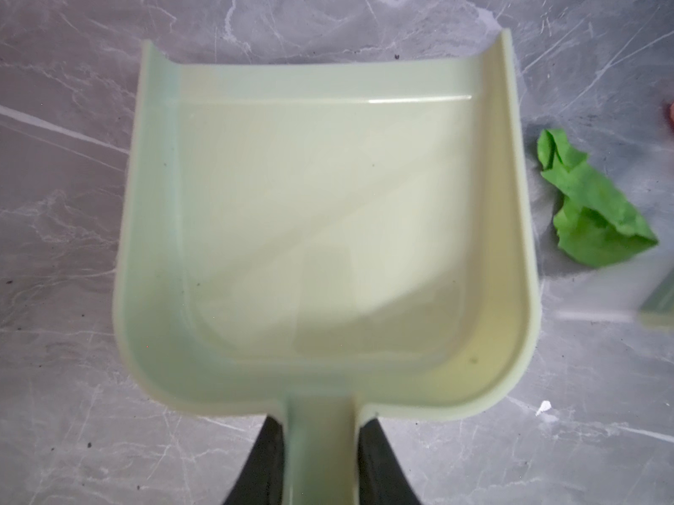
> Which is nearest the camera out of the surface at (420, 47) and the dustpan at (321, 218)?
dustpan at (321, 218)
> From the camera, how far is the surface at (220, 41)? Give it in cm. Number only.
17.2
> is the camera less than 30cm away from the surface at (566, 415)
yes
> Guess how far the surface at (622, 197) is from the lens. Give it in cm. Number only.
21.2
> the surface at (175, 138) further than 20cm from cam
no
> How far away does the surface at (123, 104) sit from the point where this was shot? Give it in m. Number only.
0.163
